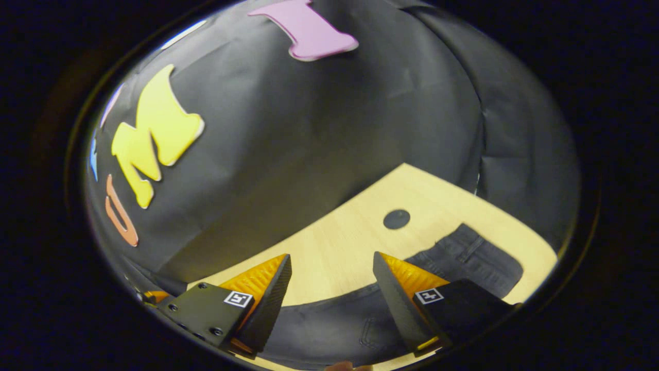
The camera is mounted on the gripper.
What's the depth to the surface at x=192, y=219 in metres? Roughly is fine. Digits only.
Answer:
0.29
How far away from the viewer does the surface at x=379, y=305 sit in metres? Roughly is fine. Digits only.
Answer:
0.17
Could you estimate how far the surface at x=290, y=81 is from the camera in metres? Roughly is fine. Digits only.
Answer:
0.23
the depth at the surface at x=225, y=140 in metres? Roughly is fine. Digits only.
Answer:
0.24
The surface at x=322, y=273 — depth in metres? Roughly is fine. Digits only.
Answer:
0.29
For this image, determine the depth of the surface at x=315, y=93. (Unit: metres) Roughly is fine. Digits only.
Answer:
0.26
